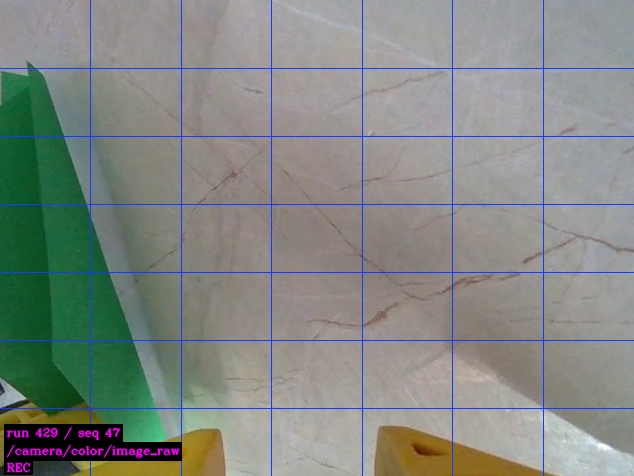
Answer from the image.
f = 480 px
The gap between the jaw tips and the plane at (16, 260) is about 13.3 cm.
